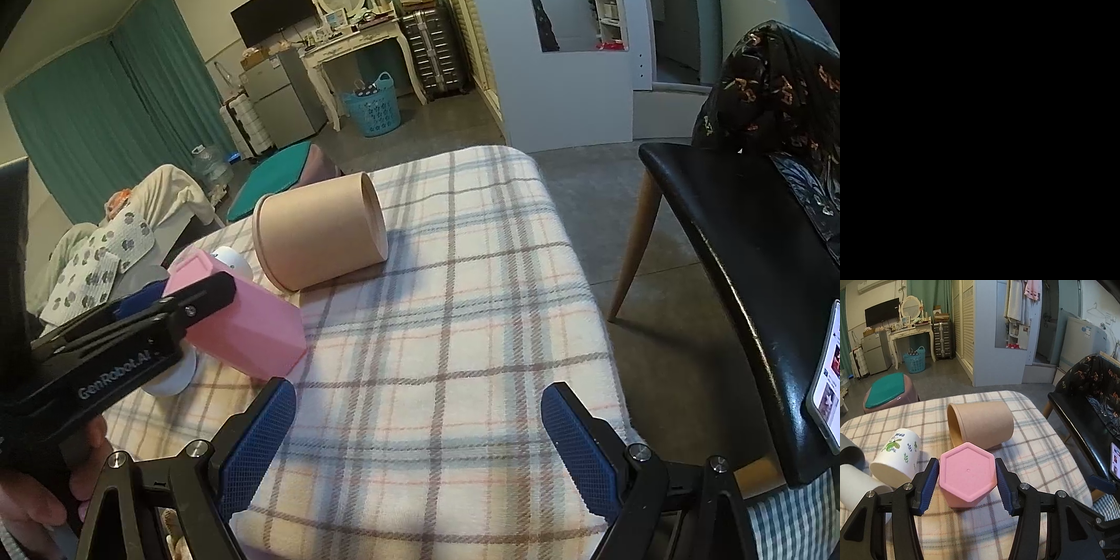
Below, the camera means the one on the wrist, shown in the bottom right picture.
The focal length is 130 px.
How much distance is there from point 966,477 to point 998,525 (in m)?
0.12

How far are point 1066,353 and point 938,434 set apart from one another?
1801 mm

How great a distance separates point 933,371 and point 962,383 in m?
0.60

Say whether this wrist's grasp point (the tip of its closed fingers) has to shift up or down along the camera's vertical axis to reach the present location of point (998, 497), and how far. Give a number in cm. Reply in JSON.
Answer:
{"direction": "down", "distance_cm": 6.9}

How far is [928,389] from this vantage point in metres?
1.36

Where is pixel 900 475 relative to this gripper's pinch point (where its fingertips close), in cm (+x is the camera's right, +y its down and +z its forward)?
(-8.3, 2.7, 0.4)

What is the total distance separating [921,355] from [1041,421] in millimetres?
1851

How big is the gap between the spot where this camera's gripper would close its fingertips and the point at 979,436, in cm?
5.5

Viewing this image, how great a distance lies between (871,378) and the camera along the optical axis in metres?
1.72

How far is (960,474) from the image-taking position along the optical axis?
9.3 centimetres

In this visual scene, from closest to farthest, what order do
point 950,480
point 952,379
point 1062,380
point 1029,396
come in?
point 950,480 → point 1062,380 → point 1029,396 → point 952,379

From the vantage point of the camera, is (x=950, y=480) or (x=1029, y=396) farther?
(x=1029, y=396)

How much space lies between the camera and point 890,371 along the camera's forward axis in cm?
186.6

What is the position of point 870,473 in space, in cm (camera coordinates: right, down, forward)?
(-19.8, 9.6, 16.7)

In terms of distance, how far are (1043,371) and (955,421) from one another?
169.2 cm

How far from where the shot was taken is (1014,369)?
1.38m

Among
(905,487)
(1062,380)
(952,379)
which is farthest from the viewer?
(952,379)

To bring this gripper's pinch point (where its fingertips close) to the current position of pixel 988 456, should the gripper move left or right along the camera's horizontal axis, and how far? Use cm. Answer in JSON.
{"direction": "right", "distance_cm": 2.1}

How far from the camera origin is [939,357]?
6.867 ft

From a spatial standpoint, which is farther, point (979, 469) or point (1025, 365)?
point (1025, 365)

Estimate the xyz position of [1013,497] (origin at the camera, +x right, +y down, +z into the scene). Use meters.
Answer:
(0.021, 0.044, 0.066)

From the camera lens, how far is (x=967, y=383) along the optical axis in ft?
4.88

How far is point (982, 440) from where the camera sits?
18.3cm

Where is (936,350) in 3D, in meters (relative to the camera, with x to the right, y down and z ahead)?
(-0.704, -1.207, 1.977)

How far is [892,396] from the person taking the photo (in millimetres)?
421

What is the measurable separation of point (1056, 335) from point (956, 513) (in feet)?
6.34
